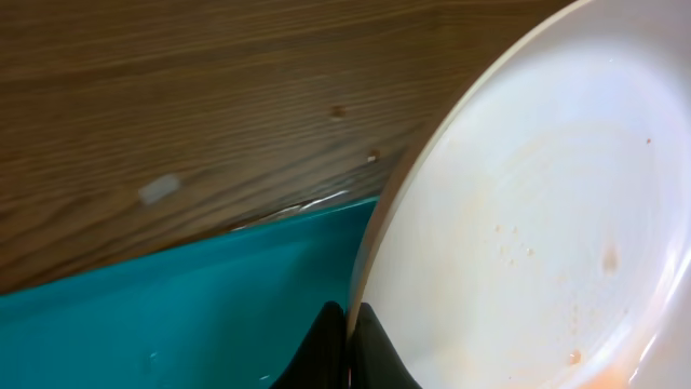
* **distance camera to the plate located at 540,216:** 10.6cm
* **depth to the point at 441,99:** 29.4cm
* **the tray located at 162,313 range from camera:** 22.6cm
